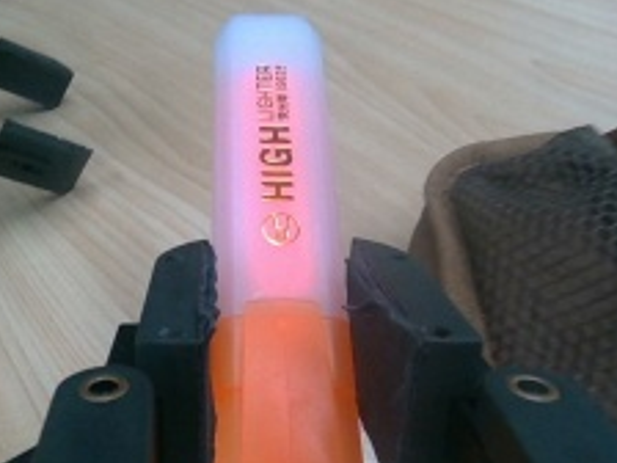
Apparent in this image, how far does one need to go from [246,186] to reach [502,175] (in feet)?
0.363

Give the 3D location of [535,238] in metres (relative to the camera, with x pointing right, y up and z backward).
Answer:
(0.060, -0.002, -0.169)

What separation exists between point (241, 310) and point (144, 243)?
162 mm

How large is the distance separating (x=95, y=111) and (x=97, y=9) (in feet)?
0.402

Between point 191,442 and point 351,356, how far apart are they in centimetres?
2.8

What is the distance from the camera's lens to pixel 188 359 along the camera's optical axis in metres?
0.071

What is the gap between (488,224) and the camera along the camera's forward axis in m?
0.177

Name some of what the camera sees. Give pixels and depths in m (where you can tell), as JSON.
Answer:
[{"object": "orange highlighter", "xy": [274, 202], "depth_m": 0.099}, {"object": "mesh inner pocket", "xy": [599, 285]}]

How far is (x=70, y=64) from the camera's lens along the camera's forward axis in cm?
34.6

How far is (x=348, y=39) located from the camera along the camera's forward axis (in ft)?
1.132

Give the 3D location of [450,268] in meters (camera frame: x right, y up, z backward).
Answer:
(0.039, -0.011, -0.174)

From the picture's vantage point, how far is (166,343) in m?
0.071

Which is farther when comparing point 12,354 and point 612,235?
point 12,354

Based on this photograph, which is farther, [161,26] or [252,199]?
[161,26]

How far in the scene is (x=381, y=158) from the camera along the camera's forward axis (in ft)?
0.892

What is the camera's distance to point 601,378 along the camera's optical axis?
0.142 meters

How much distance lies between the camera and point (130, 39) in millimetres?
362

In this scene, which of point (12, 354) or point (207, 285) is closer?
point (207, 285)
